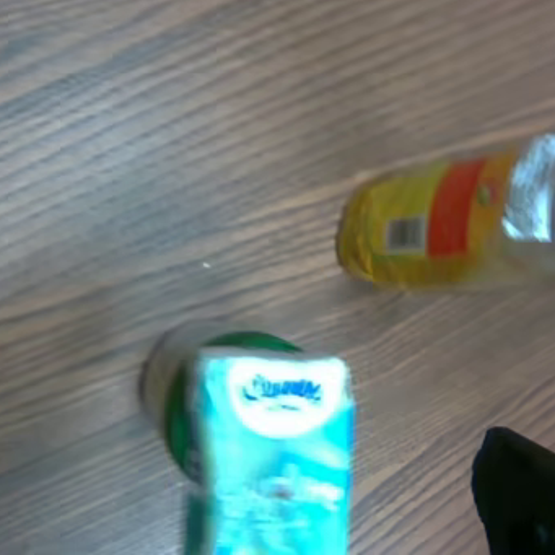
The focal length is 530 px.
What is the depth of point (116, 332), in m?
0.264
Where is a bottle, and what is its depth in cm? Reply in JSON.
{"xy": [493, 218], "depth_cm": 19.1}
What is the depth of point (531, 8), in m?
0.337
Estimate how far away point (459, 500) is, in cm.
31.6
